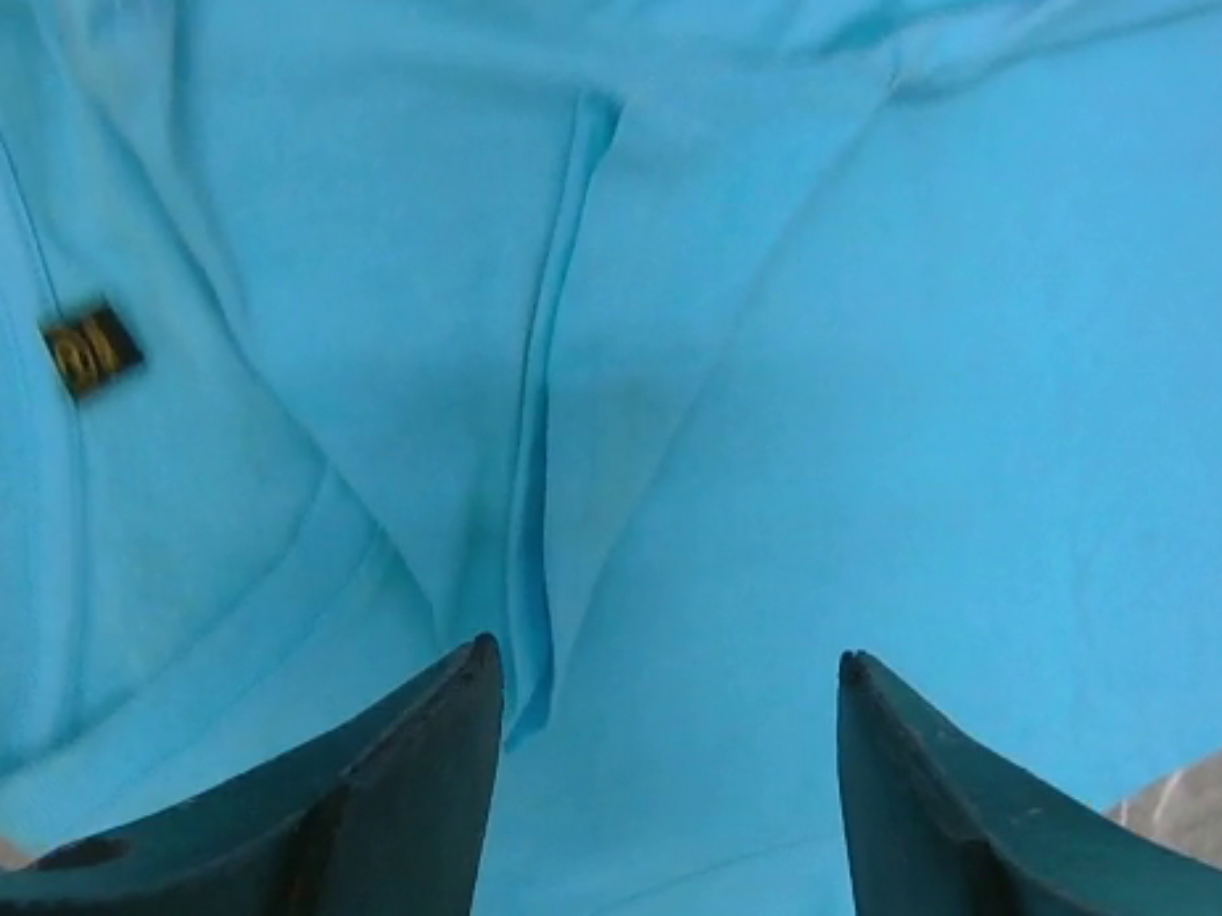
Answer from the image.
Prompt: Seen from the camera, which is farther off, the teal t-shirt or the small black label? Tell me briefly.
Response: The teal t-shirt is deeper.

Prompt: How wide is the small black label from the gripper's point of view? Tell me briefly.
Response: 0.015 m wide.

Prompt: Report the point-to-point distance between the small black label located at <93, 349> and the teal t-shirt located at <1025, 304>. Tell me briefly.
Response: My estimate is 0.250 m.

